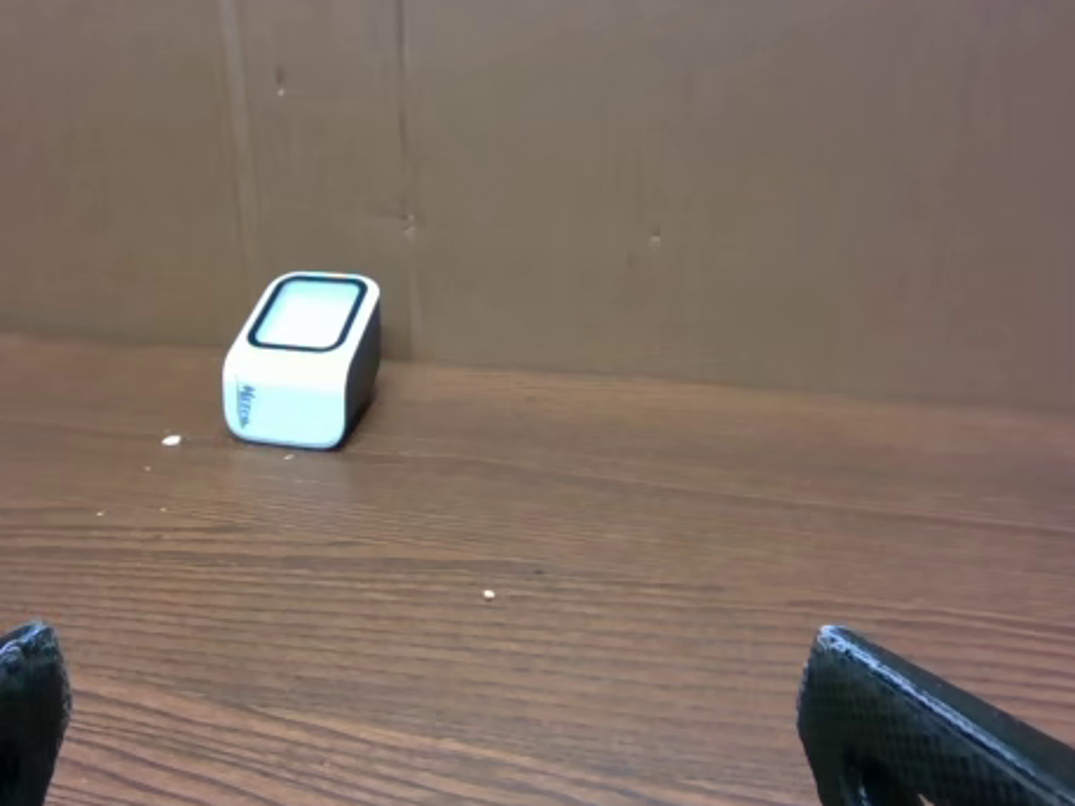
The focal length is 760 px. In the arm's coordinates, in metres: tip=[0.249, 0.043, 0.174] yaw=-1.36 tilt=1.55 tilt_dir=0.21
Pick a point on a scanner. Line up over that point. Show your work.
Scanner: at (307, 347)
Where the gripper would land: below the picture
Gap right in the picture ≈ -0.086 m
Gap up in the picture ≈ 0.410 m
Picture right, in the arm's axes = (cos(yaw), sin(yaw)) = (cos(-1.36), sin(-1.36)) = (0.209, -0.978)
Picture up, in the arm's axes = (-sin(yaw), cos(yaw)) = (0.978, 0.209)
Move = gap right × picture right + gap up × picture up = -0.086 × (0.209, -0.978) + 0.410 × (0.978, 0.209) = (0.383, 0.170) m
New position = tip + move = (0.249, 0.043) + (0.383, 0.170) = (0.632, 0.213) m
Length of the move = √(0.383² + 0.170²) = 0.419 m
Lined up before moving (within 0.02 m)? 0.419 ≥ 0.02, so no
